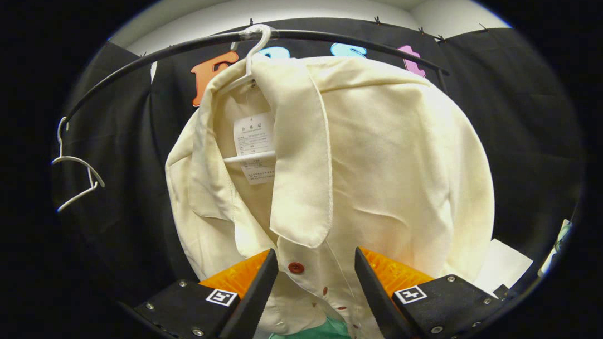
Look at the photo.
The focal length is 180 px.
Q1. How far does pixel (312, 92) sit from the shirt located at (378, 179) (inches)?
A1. 3.5in

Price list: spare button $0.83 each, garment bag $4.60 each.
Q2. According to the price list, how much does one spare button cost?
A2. $0.83 each

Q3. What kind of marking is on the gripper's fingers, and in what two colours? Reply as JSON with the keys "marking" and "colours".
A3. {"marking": "square fiducial tag", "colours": ["black", "white"]}

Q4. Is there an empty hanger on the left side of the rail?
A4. Yes, an empty white hanger is on the left.

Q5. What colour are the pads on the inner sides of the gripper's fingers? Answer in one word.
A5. Orange

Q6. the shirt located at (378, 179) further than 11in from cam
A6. no

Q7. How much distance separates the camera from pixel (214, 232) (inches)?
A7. 8.4in

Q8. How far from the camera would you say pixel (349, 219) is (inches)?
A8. 5.8in

